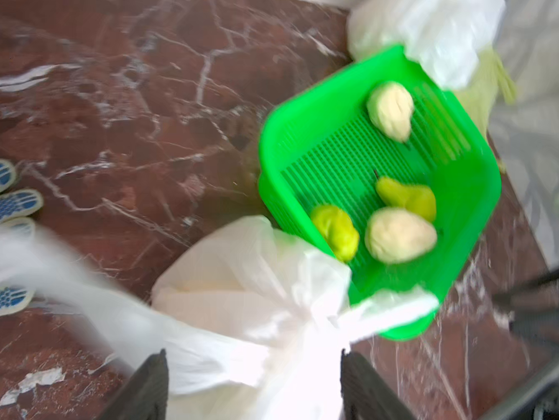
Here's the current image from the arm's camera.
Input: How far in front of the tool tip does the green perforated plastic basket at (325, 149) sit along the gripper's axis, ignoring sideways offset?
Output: About 36.6cm
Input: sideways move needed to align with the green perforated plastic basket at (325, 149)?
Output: 10.9cm right
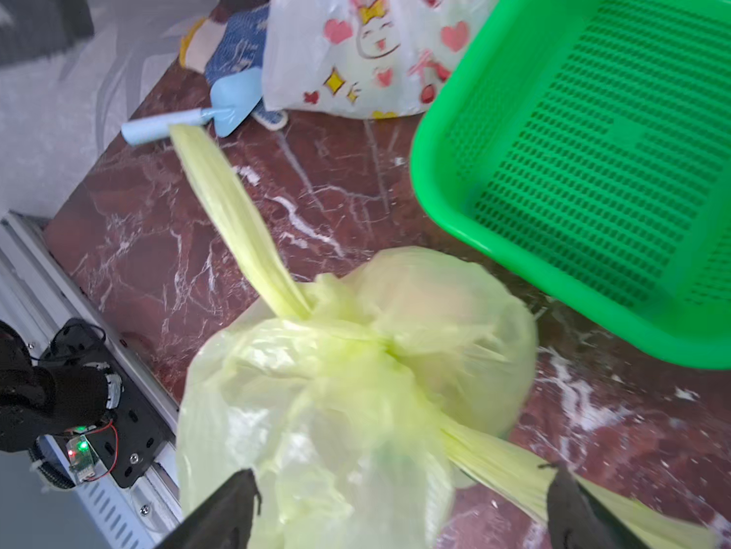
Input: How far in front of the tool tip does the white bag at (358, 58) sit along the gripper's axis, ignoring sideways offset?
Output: About 32.5cm
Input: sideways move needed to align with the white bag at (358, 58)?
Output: 4.3cm left
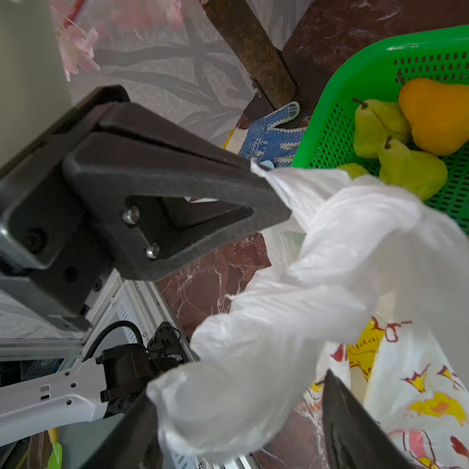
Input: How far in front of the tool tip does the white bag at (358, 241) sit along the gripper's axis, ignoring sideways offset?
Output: About 0.7cm
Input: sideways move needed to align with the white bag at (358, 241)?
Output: 3.3cm right
